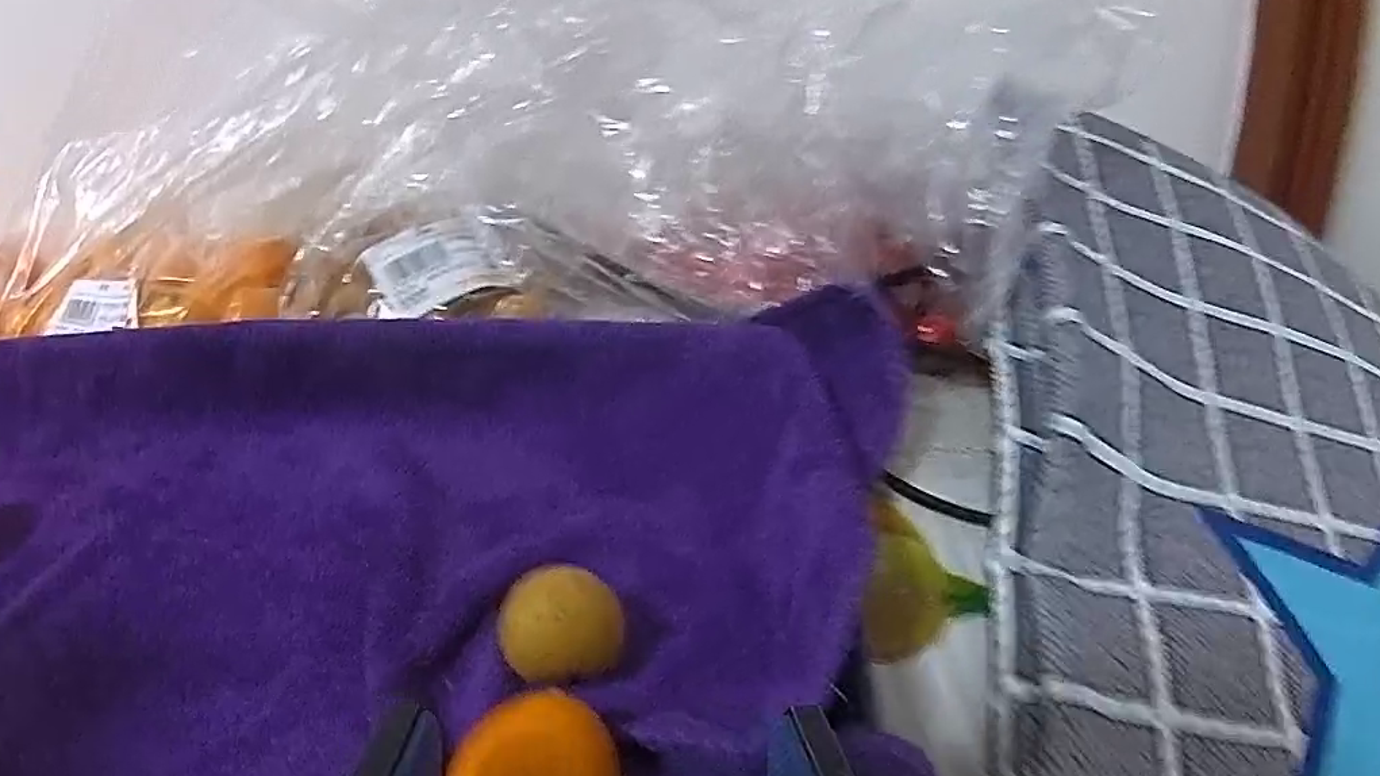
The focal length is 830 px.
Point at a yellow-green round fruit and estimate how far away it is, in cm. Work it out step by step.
Location: (561, 621)
Endpoints: (497, 629), (624, 618)
Size in the image = √((624 - 497)² + (629 - 618)²) = 127 px
True size ≈ 2.8 cm
Distance from the camera = focal length · true size / size in the image = 830 · 2.8 / 127 = 18.3 cm
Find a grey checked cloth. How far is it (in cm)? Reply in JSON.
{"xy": [1184, 358], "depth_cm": 22.8}
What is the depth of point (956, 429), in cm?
27.2
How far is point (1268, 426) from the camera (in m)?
0.212
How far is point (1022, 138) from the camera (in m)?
0.220
